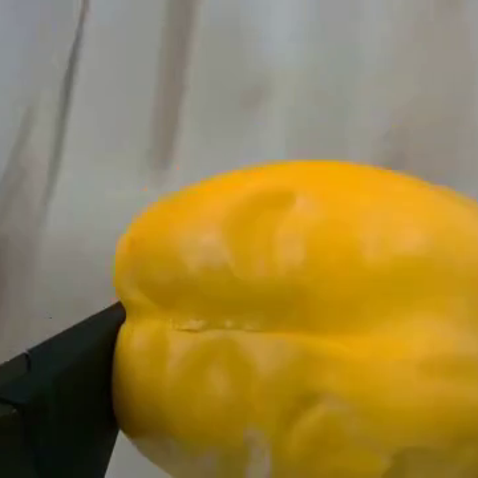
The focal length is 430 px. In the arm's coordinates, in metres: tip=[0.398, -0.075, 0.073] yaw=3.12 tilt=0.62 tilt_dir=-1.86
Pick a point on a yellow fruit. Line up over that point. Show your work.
Yellow fruit: at (327, 353)
Spot straight below the gripper: (286, 317)
Gap right in the image ≈ -0.005 m (measured parallel to the ground, though from here the point appears right of the landing spot)
Gap up in the image ≈ -0.008 m
Image right, in the arm's axes = (cos(yaw), sin(yaw)) = (cos(3.12), sin(3.12)) = (-1.000, 0.022)
Image up, in the arm's axes = (-sin(yaw), cos(yaw)) = (-0.022, -1.000)
Move = gap right * image right + gap up * image up = -0.005 * (-1.000, 0.022) + (-0.008) * (-0.022, -1.000) = (0.005, 0.008) m
New position = tip + move = (0.398, -0.075) + (0.005, 0.008) = (0.403, -0.067) m
Length of the move = sqrt(0.005^2 + 0.008^2) = 0.009 m
Lined up to begin with (within 0.02 m)? 0.009 < 0.02, so yes
